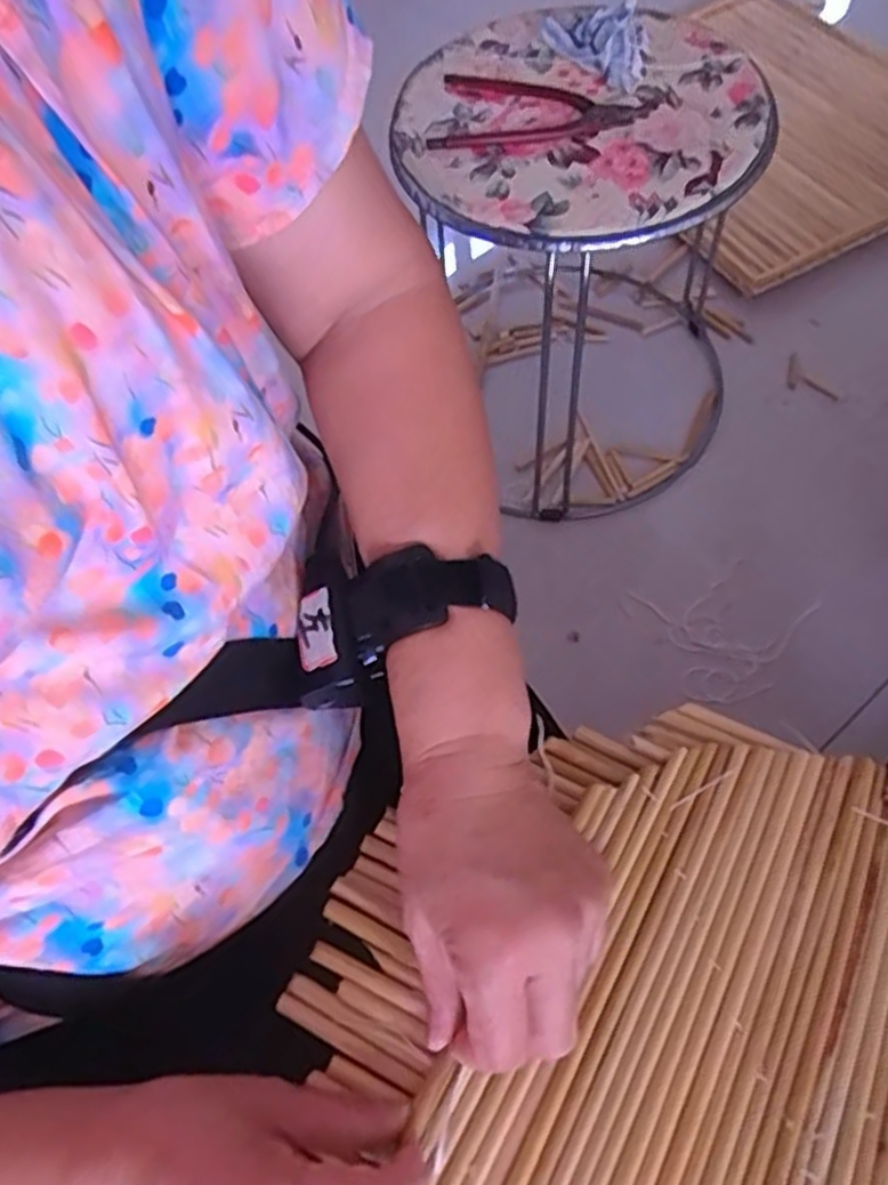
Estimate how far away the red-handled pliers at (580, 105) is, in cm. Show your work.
Edge pixels: (444, 88), (671, 95)
Physical span across the view ~ 17.7 cm
Span in pixels = sqrt((671 - 444)**2 + (95 - 88)**2) = 227 px
Focal length ~ 800 px
Depth = focal length * physical span / span in pixels = 800 * 17.7 / 227 = 62.4 cm
